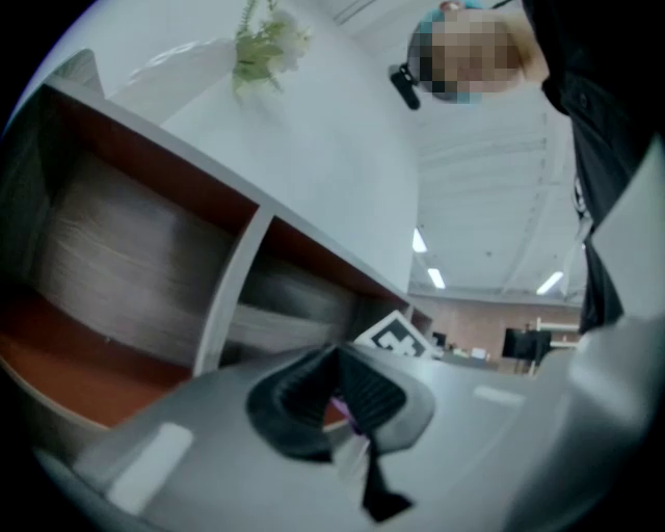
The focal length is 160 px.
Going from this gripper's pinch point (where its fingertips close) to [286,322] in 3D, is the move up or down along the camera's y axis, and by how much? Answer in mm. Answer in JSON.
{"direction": "down", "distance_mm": 45}

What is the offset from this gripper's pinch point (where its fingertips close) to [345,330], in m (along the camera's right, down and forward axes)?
(0.022, 0.100, 0.245)

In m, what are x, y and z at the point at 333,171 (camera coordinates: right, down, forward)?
(0.000, -0.218, 0.328)

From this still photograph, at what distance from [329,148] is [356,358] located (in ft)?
1.352

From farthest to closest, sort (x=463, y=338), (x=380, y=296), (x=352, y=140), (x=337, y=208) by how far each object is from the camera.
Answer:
(x=463, y=338), (x=352, y=140), (x=337, y=208), (x=380, y=296)

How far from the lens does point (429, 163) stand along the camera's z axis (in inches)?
53.30

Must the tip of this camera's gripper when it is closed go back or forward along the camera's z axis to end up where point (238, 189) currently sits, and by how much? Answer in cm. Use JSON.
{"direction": "back", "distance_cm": 1.9}

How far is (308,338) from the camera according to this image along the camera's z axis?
0.945ft

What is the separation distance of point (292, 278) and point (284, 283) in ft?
0.056

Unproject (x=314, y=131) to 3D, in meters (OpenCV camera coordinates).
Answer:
(-0.042, -0.306, 0.287)

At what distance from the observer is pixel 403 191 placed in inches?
24.38

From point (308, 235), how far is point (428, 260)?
12.824ft

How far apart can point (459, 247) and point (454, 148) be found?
2.029 metres

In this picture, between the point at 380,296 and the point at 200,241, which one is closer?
the point at 200,241

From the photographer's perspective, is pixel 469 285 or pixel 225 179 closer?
pixel 225 179

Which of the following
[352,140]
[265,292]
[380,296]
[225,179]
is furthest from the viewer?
[352,140]

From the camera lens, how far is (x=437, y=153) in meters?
1.206

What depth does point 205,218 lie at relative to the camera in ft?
0.545

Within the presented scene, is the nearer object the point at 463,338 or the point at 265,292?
the point at 265,292

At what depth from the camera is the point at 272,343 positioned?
0.242 metres

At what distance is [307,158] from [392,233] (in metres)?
0.373

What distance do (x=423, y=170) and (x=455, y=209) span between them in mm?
790

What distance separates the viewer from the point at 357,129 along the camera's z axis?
1.304 feet

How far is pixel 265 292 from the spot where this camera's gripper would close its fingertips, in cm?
17.3

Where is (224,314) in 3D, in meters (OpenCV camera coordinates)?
(-0.069, 0.031, 0.086)

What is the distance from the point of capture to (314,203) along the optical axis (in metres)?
0.294

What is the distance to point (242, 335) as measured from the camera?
0.210 meters
